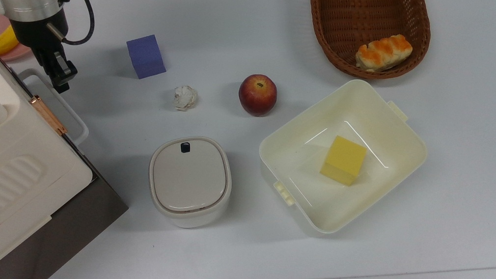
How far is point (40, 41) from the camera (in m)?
0.624
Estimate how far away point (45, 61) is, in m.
0.673
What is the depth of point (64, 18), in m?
0.638
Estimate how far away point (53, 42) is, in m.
0.636
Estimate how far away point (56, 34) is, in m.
0.632
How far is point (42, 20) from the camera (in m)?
0.627
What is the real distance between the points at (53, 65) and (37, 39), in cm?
5.9
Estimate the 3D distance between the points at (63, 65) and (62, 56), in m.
0.013
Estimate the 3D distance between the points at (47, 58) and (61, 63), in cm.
2.9
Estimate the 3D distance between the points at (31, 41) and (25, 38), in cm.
0.9
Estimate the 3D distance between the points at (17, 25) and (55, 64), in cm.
8.6
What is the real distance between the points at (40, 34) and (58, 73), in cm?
6.9
